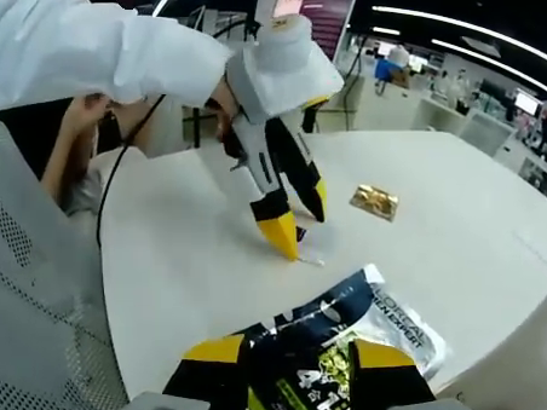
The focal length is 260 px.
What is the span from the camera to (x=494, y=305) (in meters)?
0.19

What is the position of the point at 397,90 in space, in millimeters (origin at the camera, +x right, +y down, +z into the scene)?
(1257, -1239, 2262)

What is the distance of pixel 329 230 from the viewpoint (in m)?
0.28

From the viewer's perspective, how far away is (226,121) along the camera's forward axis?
22.0cm

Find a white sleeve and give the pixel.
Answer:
(70, 48)

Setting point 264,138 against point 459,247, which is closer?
point 264,138

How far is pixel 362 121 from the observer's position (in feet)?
9.12

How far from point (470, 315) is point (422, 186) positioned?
269 millimetres

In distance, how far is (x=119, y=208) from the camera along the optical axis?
0.915 feet

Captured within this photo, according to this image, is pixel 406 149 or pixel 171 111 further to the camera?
pixel 171 111

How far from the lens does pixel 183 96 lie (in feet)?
0.67

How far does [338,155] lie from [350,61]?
3211 mm

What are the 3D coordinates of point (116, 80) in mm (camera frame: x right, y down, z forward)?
(-138, -108, 171)

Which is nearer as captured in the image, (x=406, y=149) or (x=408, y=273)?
(x=408, y=273)

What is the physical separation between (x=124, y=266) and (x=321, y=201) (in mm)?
215

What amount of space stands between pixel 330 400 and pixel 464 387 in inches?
3.43

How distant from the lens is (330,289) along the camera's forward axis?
20.8 cm

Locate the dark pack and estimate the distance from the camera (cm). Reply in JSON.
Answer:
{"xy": [317, 385], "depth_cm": 13.8}

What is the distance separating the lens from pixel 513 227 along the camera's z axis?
32.9 centimetres
